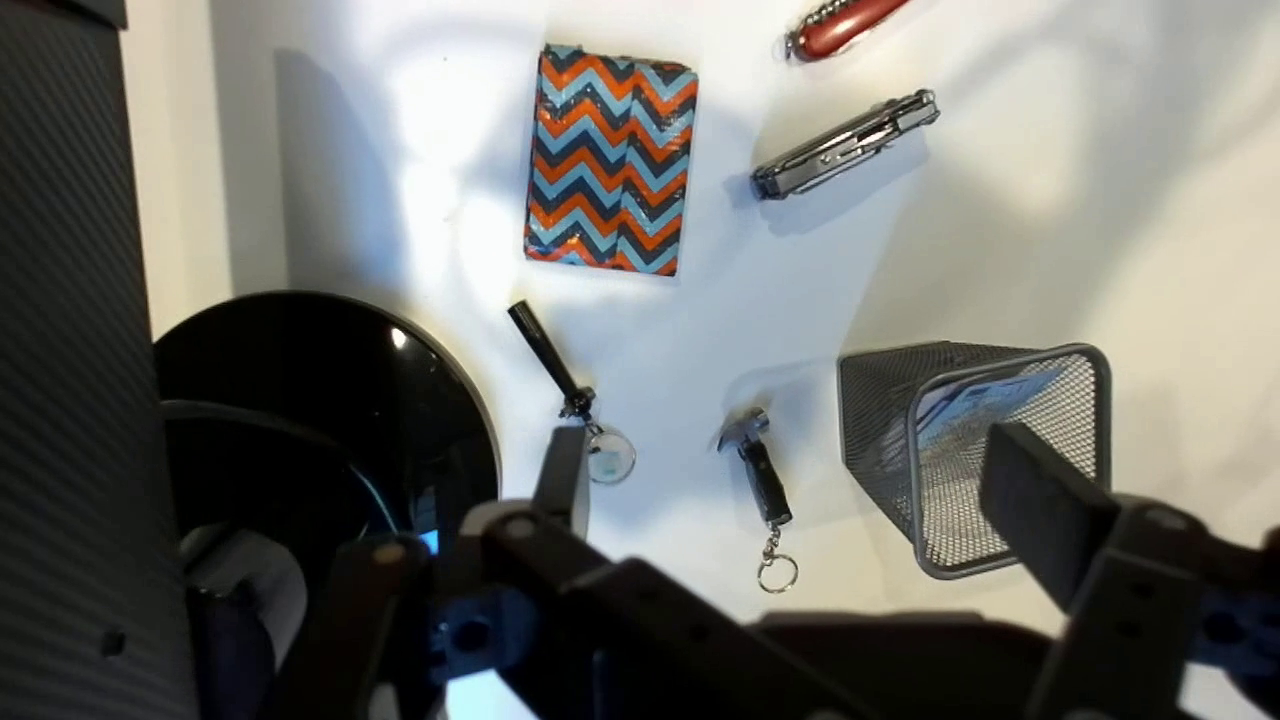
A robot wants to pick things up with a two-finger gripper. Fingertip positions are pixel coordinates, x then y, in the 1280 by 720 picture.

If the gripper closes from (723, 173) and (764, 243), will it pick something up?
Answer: No

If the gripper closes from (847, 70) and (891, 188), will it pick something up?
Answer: Yes

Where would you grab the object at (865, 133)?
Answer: [[823, 110], [852, 184]]

